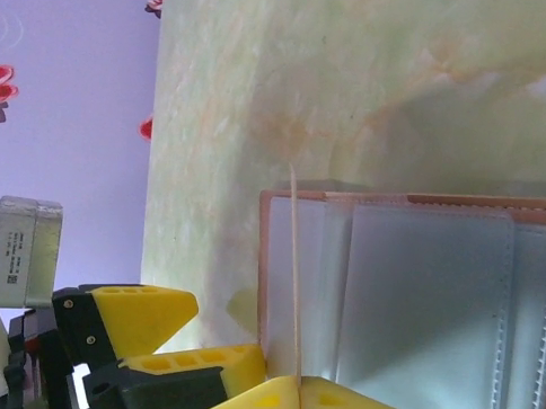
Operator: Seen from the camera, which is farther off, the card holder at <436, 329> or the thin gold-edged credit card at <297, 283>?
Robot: The thin gold-edged credit card
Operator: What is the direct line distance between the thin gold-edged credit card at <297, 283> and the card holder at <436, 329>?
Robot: 0.067 m
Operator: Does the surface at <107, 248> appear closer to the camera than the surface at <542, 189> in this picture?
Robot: No
